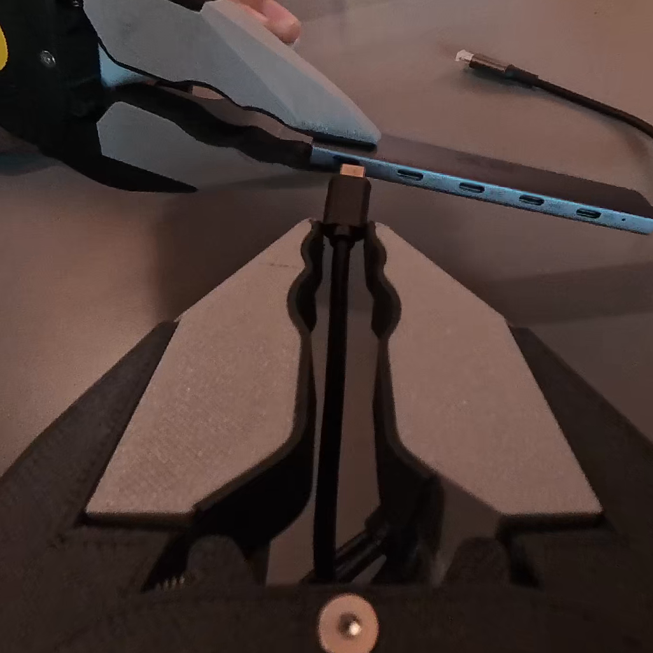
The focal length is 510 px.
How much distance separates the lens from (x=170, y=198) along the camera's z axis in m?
0.276

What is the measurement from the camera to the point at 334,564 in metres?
0.182

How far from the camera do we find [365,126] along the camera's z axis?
0.511 ft

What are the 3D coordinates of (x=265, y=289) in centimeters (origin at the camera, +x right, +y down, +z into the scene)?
(-1.2, -0.9, 10.5)

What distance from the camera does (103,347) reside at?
24.5 centimetres

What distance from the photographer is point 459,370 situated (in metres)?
0.086

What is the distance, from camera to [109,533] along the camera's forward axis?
0.217 feet

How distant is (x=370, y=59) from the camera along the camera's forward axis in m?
0.292

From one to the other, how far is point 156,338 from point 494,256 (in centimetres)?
17.0

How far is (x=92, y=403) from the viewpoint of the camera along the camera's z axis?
0.268 ft

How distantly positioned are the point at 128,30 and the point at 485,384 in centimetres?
15.3

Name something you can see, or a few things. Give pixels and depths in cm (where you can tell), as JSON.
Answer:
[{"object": "usb-c cable plug", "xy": [347, 196]}, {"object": "slim blue-grey hub", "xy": [482, 186], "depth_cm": 16.2}]

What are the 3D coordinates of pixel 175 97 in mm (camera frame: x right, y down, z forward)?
(-54, -84, 180)

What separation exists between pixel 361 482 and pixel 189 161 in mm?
132

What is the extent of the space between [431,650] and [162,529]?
0.111 feet
